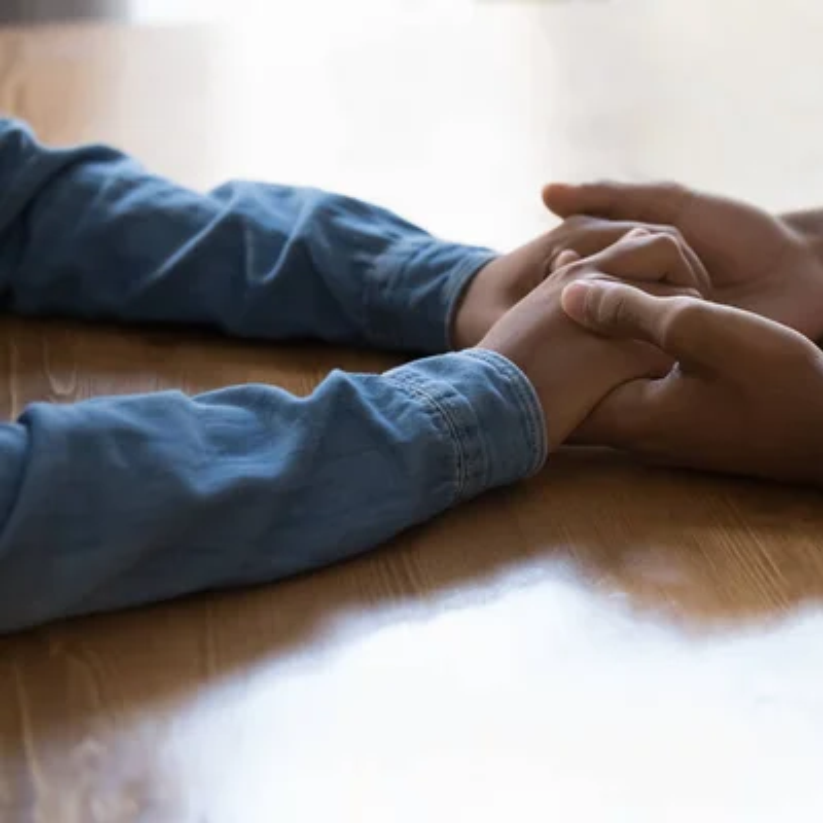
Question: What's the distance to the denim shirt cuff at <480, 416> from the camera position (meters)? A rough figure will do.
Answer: 1.2 m

